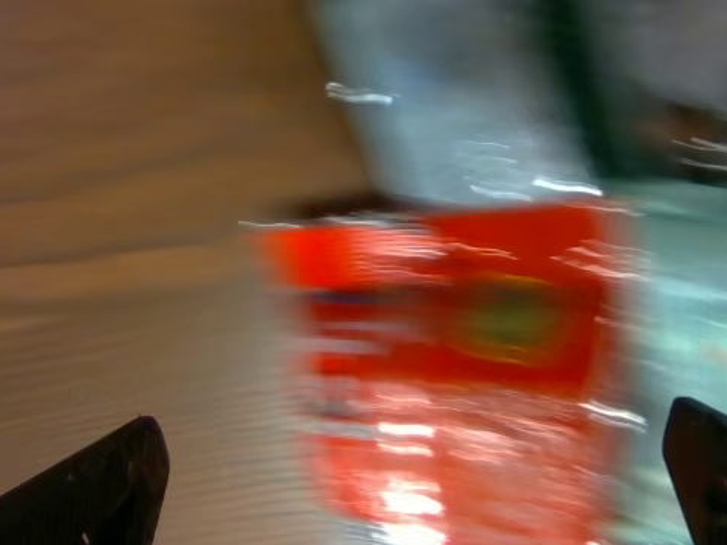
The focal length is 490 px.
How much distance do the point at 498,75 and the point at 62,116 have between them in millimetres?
146

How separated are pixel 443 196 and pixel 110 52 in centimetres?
11.9

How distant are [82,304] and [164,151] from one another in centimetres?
7.0

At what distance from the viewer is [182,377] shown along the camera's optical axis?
0.648ft

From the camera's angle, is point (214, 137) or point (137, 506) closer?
point (137, 506)

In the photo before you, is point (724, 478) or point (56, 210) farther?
point (56, 210)

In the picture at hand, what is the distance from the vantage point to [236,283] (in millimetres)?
183

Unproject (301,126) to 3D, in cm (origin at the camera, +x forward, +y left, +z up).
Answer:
(16.3, 2.0, 4.8)

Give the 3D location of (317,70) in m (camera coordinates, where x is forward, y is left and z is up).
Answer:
(0.157, 0.014, 0.064)

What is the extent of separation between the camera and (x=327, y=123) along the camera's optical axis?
161mm

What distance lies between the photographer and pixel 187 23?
0.160 metres

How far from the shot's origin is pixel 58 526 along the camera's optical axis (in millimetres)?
71

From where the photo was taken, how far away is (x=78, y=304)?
0.642ft

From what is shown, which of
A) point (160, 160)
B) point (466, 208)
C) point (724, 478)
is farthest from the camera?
point (160, 160)

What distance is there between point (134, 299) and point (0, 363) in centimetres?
6.8

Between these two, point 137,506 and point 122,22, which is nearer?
point 137,506

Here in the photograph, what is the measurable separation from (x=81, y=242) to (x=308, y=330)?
9.0cm

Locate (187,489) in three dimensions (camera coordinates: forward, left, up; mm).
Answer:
(213, 73, -91)

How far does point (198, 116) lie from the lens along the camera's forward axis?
16.8 cm

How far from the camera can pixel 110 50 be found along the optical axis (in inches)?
6.54

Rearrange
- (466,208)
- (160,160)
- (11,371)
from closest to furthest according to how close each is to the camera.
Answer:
1. (466,208)
2. (160,160)
3. (11,371)

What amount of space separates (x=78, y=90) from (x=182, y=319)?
0.086 meters

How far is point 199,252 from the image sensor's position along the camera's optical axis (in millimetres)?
182
